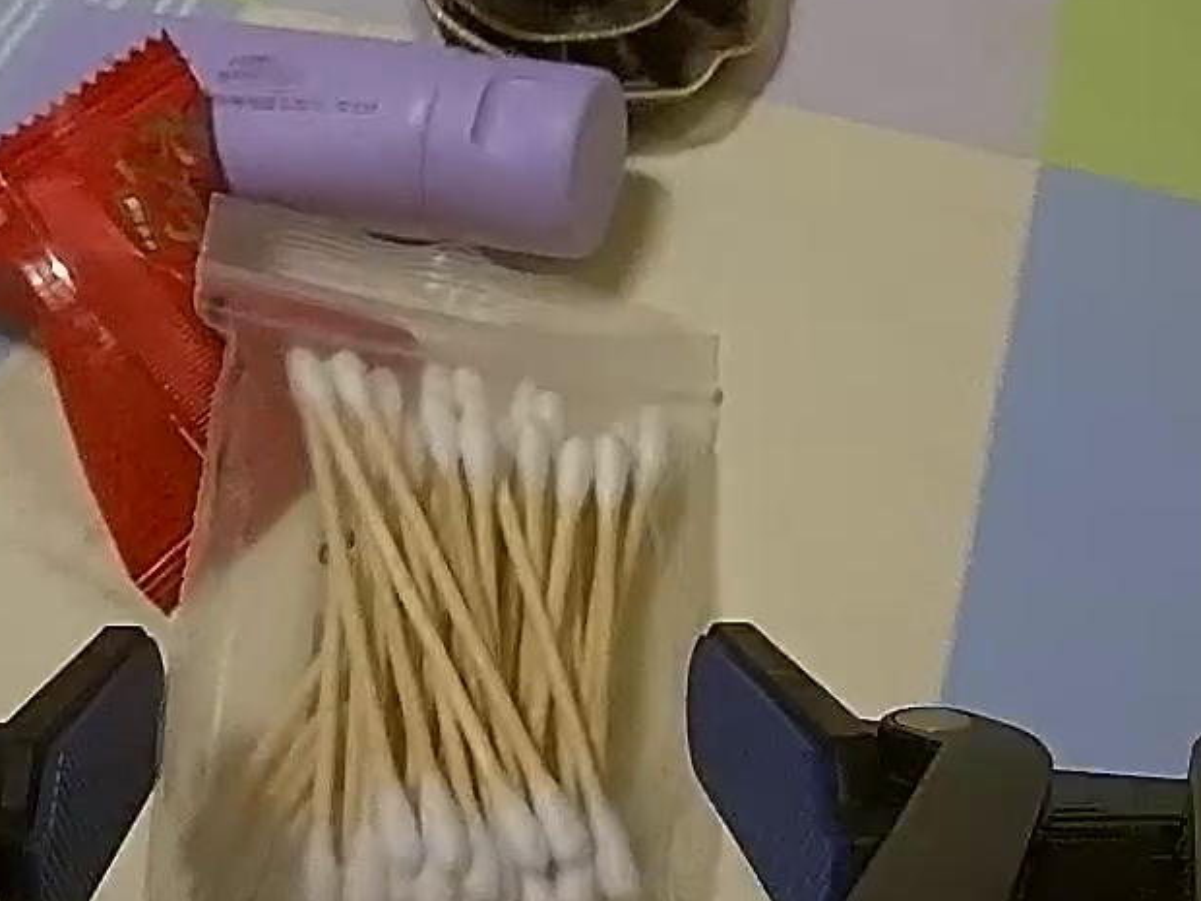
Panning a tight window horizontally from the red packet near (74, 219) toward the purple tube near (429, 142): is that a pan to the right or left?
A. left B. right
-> B. right
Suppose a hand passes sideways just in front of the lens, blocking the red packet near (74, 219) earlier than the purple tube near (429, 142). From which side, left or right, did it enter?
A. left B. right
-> A. left
